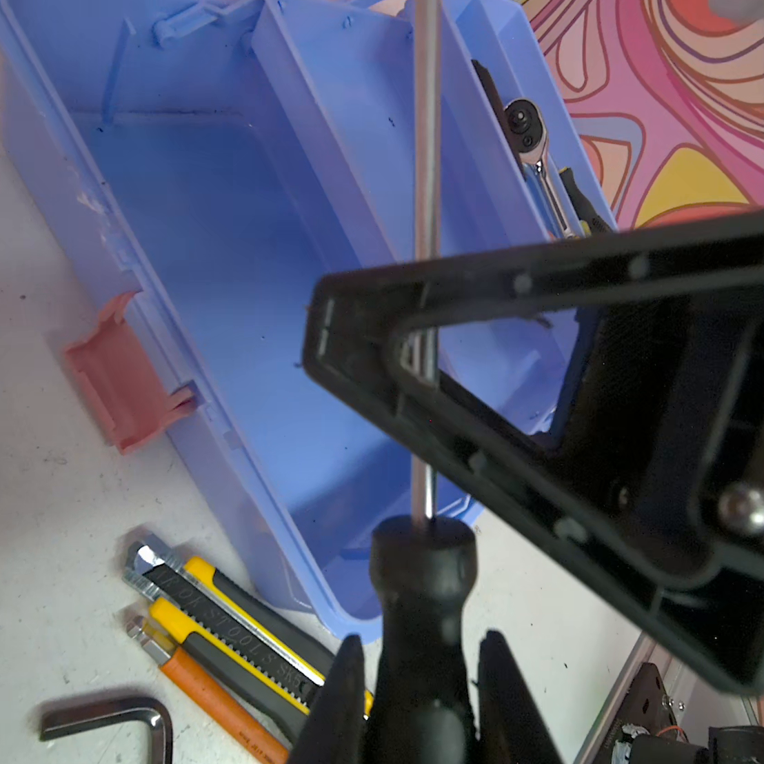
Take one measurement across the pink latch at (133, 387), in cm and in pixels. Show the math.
Actual size ≈ 4.9 cm
Opposite edges: (96, 324), (160, 433)
Apparent size = √((160 − 96)² + (433 − 324)²) = 126 px
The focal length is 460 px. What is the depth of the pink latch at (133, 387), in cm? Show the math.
Depth = focal length × actual size / apparent size = 460 × 4.9 / 126 = 17.9 cm
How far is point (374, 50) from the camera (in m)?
0.265
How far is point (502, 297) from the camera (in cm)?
6.9
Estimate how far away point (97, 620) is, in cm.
18.8
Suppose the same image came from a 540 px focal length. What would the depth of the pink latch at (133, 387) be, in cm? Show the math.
Depth = focal length × actual size / apparent size = 540 × 4.9 / 126 = 21.0 cm
